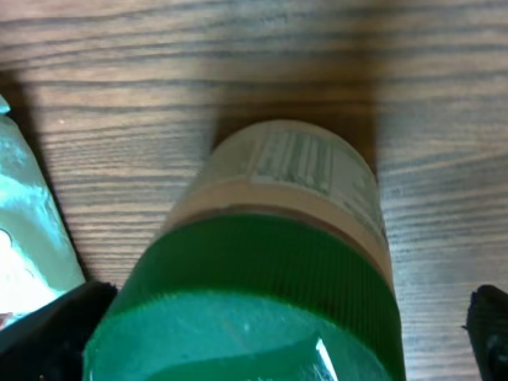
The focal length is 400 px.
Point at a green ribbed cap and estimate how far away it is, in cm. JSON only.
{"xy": [252, 300], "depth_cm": 6.5}
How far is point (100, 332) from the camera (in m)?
0.071
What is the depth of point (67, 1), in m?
0.131
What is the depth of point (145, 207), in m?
0.163
